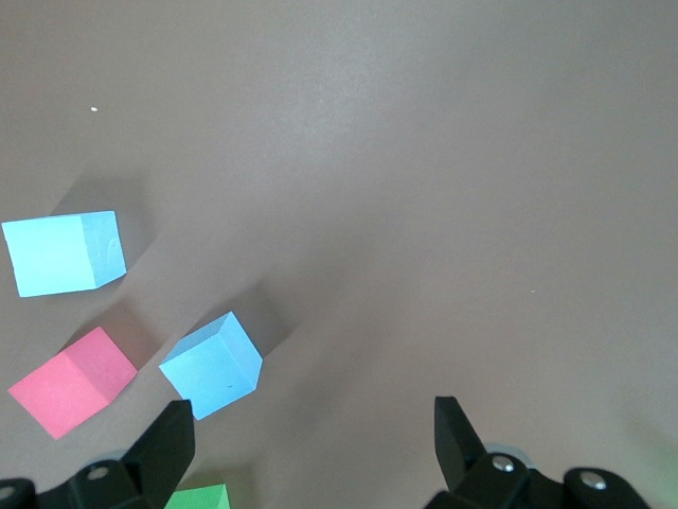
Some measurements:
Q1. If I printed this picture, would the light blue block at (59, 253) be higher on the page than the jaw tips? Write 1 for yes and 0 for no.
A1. 1.

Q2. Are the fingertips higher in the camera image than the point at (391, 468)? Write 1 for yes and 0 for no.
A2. 1.

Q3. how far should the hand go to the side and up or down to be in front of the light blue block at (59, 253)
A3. 210 millimetres left; 43 millimetres up.

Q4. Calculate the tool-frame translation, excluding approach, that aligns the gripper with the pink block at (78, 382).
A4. 209 millimetres left; 67 millimetres down.

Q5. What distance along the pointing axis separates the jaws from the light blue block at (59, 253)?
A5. 166 millimetres.

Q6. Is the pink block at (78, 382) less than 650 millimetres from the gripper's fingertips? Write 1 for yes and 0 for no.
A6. 1

